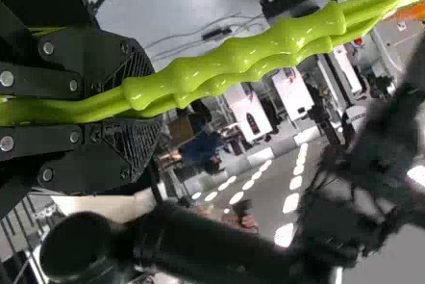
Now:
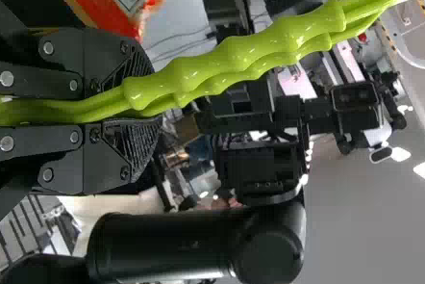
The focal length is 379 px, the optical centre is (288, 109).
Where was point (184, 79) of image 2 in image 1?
moved
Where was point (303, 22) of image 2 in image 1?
moved
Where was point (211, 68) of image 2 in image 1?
moved
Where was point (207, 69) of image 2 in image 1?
moved
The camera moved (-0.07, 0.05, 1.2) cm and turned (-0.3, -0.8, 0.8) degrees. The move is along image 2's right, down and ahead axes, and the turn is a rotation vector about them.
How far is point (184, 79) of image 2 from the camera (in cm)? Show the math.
Same point in image 1: it moved, so can't triangulate
Depth by eye: about 13.8 cm
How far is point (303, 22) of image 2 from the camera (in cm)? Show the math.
Same point in image 1: it moved, so can't triangulate
Depth by eye: about 13.4 cm
